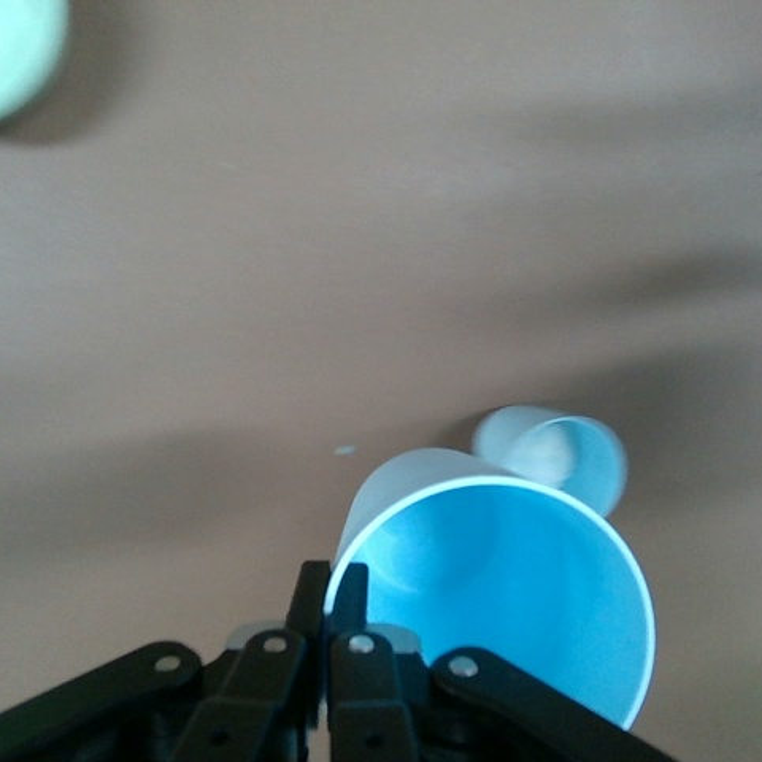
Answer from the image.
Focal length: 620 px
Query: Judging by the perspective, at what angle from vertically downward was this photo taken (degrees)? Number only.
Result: 14
